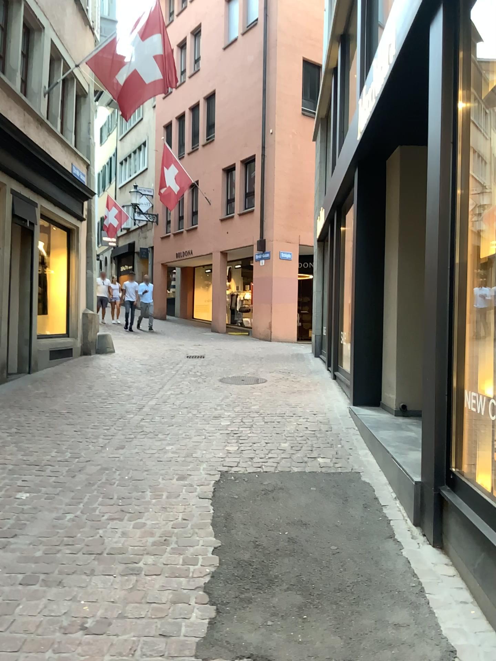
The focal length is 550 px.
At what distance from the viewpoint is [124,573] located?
2.49m

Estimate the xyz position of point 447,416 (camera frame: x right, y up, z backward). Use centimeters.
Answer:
(101, -47, -278)

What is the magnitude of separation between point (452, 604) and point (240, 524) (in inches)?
46.5

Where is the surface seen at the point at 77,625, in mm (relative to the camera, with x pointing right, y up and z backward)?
(-653, -1163, -2119)

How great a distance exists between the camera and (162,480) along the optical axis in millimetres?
3717

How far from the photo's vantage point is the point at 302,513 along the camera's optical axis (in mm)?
3172

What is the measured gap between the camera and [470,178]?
9.17ft

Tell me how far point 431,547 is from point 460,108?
2.21 m

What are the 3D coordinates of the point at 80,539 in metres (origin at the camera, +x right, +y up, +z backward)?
(-0.86, -1.11, -2.83)

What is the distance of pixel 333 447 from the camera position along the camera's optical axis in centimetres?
453

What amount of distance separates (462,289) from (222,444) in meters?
2.53

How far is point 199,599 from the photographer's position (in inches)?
89.9

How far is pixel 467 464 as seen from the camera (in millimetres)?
2713

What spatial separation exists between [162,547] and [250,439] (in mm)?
2061

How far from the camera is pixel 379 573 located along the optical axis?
249cm

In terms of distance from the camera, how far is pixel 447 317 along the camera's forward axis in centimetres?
280

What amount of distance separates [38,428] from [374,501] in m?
3.10
